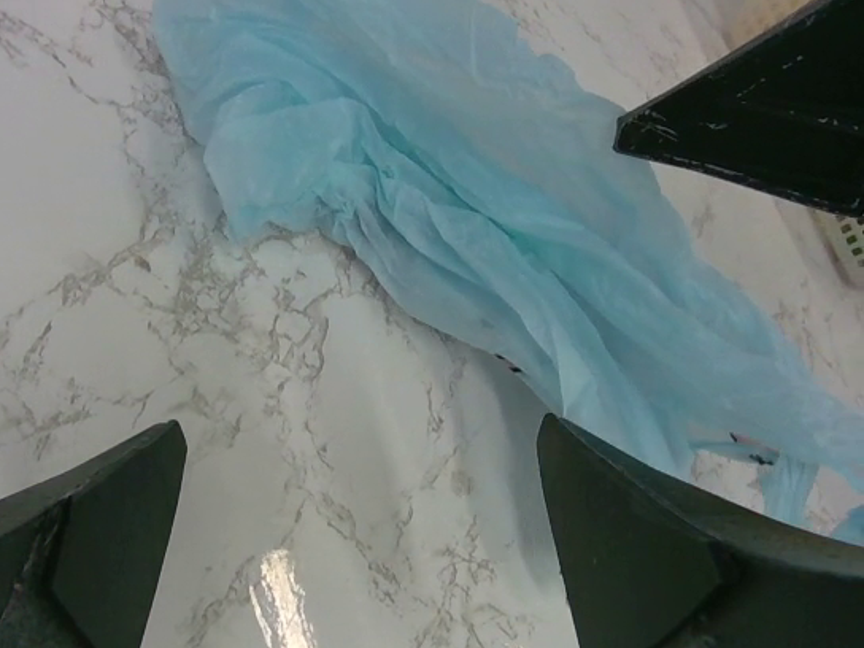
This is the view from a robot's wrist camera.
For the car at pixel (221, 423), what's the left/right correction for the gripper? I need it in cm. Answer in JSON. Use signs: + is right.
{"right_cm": null}
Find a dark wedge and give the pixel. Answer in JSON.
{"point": [769, 94]}
